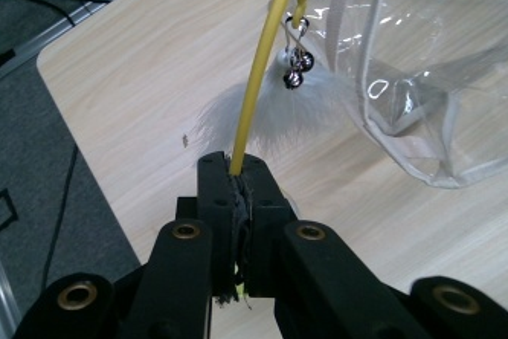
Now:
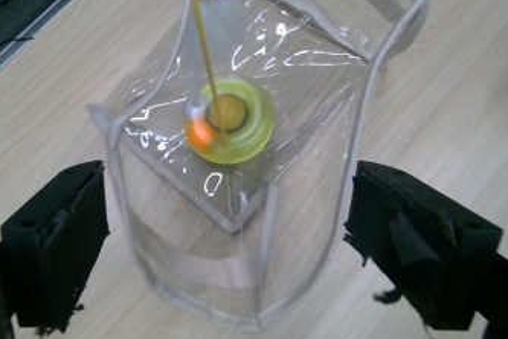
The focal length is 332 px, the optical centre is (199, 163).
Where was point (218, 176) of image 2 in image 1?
[384, 83]
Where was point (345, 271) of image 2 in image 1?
[504, 198]
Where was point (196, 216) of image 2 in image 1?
[353, 115]
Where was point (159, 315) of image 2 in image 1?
[300, 196]
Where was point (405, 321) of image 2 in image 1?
out of view
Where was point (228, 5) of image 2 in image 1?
out of view
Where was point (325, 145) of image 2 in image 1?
[507, 75]
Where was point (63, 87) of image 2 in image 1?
out of view
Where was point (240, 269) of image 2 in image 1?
[426, 145]
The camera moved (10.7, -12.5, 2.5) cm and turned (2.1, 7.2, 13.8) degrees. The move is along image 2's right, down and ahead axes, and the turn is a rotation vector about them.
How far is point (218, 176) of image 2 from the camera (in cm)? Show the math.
In image 1: (384, 83)
Lens distortion: small
With the camera's turn undone = (384, 83) rotated by (-2.1, -7.2, -13.8) degrees = (311, 65)
Parallax in y = 65 - 176 = -111 px
Pixels from centre = 65 - 163 = -98 px
Depth = (focal length * move down - pixels from centre * move ahead) / parallax = (332 * (-12.5) - (-98) * 2.5) / (-111) = (-4150 - (-245)) / (-111) = -3905 / (-111) = 35.2 cm
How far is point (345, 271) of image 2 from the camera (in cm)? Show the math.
In image 1: (504, 198)
Lens distortion: small
With the camera's turn undone = (504, 198) rotated by (-2.1, -7.2, -13.8) degrees = (436, 144)
Parallax in y = 144 - 271 = -127 px
Pixels from centre = 144 - 163 = -19 px
Depth = (focal length * move down - pixels from centre * move ahead) / parallax = (332 * (-12.5) - (-19) * 2.5) / (-127) = (-4150 - (-47.5)) / (-127) = -4102.5 / (-127) = 32.3 cm
